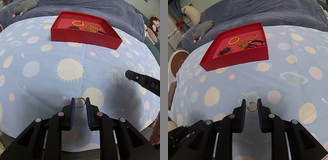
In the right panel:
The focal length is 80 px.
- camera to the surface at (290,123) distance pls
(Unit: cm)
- 5.9 centimetres
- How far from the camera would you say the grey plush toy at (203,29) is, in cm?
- 83.9 centimetres
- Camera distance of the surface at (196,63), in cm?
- 35.9 centimetres
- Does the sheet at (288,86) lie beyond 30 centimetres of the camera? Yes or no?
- No
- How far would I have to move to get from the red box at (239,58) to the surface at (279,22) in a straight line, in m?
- 0.755 metres
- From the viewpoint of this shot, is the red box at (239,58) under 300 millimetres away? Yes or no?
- Yes
